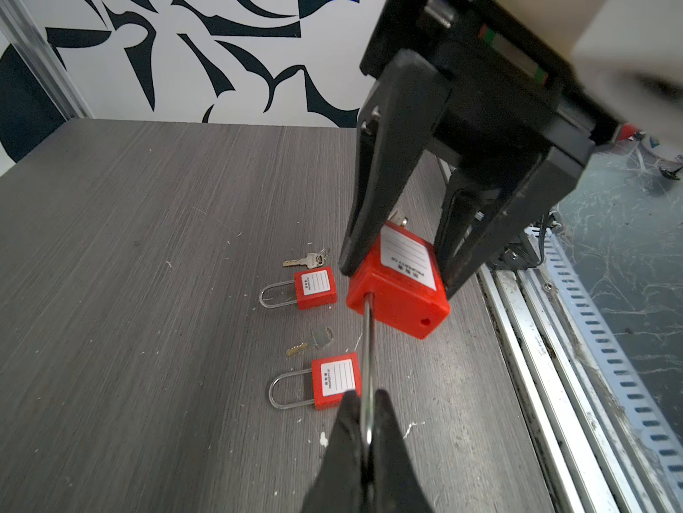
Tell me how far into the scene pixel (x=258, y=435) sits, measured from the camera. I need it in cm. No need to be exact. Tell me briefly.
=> 27cm.
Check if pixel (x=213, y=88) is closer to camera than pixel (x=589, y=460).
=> nope
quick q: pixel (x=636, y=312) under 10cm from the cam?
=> nope
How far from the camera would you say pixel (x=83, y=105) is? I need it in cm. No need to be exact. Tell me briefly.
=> Around 62cm.
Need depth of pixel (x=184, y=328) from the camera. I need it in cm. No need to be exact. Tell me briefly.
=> Approximately 33cm.
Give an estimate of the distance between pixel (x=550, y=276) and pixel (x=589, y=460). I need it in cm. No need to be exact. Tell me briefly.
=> Best guess: 19cm.
